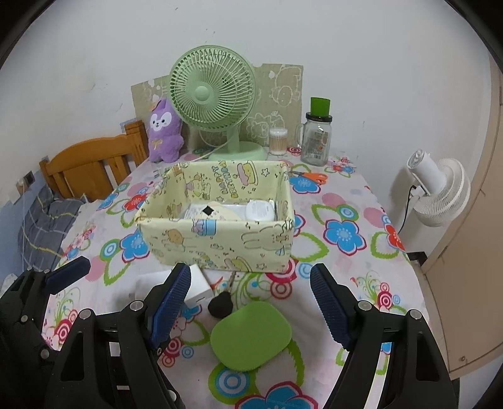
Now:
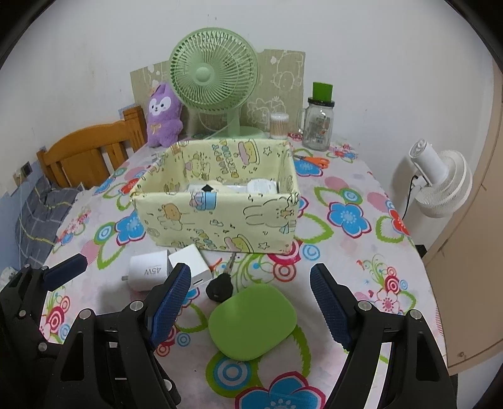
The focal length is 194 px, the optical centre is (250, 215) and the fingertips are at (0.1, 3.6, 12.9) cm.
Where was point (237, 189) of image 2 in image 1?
[236, 210]
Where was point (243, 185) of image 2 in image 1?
[243, 205]
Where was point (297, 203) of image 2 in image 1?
[293, 227]
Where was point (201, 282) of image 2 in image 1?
[203, 300]
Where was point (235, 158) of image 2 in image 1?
[234, 179]
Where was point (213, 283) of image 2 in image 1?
[214, 301]
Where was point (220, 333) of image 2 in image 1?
[221, 346]
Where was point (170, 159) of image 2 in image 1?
[172, 181]
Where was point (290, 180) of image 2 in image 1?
[286, 206]
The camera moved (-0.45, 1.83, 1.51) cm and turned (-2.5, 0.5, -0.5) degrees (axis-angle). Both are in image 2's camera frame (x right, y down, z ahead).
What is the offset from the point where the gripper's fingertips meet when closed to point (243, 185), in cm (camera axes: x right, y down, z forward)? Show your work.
Same point in image 1: (243, 205)
Lens distortion: small
With the camera's turn undone = (243, 205) rotated by (2.5, -0.5, 0.5) degrees = (241, 196)
Parallax in y = 196 - 185 = 11 px
Pixels from centre = 196 - 215 = -19 px
Depth = (focal length * move down - pixels from centre * move ahead) / parallax = (194 * 1.83 - (-19) * 1.51) / 11 = (355.02 - (-28.69)) / 11 = 383.71 / 11 = 34.9 cm
Right of the camera = (x - centre x) * depth / focal length = (243 - 250) * 34.9 / 194 = -1.3 cm
Down from the camera = (y - centre y) * depth / focal length = (185 - 215) * 34.9 / 194 = -5.4 cm
Offset = (right, down, depth) - fingertips = (-1.3, -5.4, 34.9) - (0.1, 3.6, 12.9) = (-1.4, -9.0, 22.0) cm
Would closing now pinch that exact spot? no
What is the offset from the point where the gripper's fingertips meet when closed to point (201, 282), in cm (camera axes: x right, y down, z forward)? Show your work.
Same point in image 1: (203, 300)
Lens distortion: small
With the camera's turn undone = (203, 300) rotated by (2.5, -0.5, 0.5) degrees = (201, 290)
Parallax in y = 290 - 282 = 8 px, too small to triangulate
Depth by eye: about 21.9 cm
Right of the camera: about -5.9 cm
Down from the camera: about 8.1 cm
Offset = (right, down, depth) - fingertips = (-5.9, 8.1, 21.9) - (0.1, 3.6, 12.9) = (-6.0, 4.5, 9.0) cm
Would closing now pinch that exact spot? no
